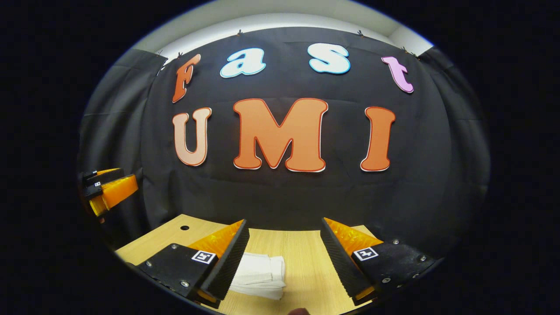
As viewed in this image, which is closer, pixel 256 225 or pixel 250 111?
pixel 250 111

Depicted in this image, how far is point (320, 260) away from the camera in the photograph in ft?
1.310

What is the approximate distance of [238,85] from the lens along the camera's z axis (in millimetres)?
499

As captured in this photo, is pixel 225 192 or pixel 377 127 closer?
pixel 377 127

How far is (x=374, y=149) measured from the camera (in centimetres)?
49.7

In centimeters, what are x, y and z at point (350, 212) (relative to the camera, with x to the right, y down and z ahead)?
(32.8, 27.9, 56.5)

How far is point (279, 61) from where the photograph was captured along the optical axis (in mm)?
462

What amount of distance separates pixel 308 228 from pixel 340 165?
38.6 cm

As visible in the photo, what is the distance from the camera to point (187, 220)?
0.675m

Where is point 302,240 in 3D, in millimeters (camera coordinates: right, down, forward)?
(101, 426, 559)

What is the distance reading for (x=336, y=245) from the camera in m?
0.088

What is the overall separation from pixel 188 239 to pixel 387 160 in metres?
1.047

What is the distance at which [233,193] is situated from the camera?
60.9 cm

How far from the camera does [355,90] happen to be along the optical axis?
461 millimetres

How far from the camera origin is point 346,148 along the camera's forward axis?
0.506 metres

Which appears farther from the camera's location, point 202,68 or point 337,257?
point 202,68

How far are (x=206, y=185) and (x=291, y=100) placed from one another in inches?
23.72

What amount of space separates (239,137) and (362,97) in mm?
548

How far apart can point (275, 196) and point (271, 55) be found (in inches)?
28.38

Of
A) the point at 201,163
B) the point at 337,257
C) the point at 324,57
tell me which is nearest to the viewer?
the point at 337,257

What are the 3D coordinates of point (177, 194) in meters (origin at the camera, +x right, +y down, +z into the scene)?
(-0.681, 0.247, 0.716)

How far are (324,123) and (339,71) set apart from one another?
0.296 meters

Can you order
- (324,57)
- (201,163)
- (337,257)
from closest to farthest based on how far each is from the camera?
(337,257) < (324,57) < (201,163)
